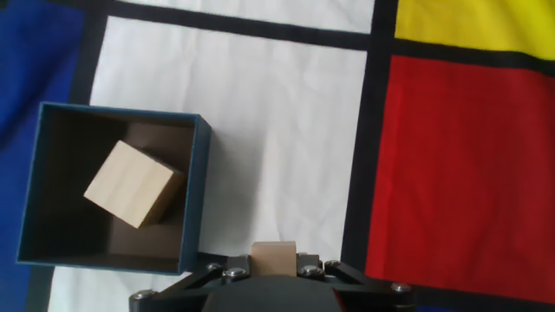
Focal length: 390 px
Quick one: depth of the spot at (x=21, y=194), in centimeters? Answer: 42.0cm
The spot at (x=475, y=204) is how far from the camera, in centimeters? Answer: 42.0cm
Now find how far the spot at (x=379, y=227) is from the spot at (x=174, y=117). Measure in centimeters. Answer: 23.9cm
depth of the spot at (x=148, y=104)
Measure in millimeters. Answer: 433mm
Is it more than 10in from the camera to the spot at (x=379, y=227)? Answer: yes
